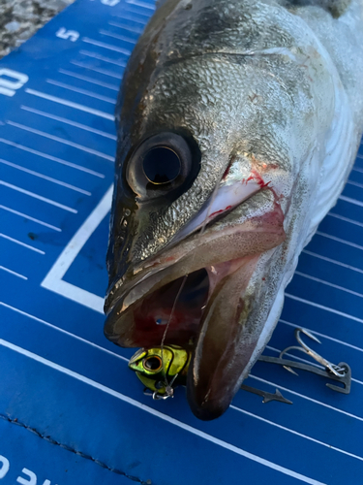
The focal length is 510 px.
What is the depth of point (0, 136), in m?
0.252
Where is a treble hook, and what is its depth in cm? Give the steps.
Pixel: (329, 367)
Edges: (261, 355), (350, 380)
Span in the image = √((350 - 261)² + (380 - 355)²) = 92 px
Physical span ≈ 3.3 cm
Distance from the camera = focal length · physical span / span in the image = 510 · 3.3 / 92 = 18.3 cm
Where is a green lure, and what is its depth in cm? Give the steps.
Pixel: (162, 369)
Edges: (130, 368), (188, 367)
Span in the image = √((188 - 130)² + (368 - 367)²) = 58 px
Physical span ≈ 2.0 cm
Distance from the camera = focal length · physical span / span in the image = 510 · 2.0 / 58 = 17.6 cm
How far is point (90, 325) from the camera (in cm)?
19.9
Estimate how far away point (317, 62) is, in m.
0.163
